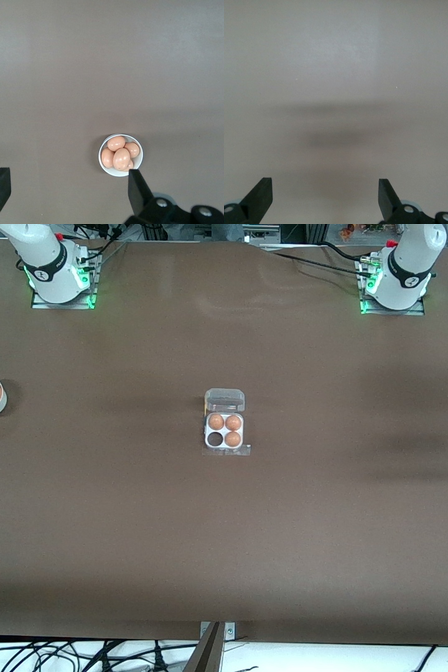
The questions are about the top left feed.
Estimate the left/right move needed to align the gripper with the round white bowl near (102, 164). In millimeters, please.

Close to 63 mm to the right.

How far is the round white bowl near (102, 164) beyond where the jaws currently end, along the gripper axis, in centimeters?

Around 36.2 cm forward.

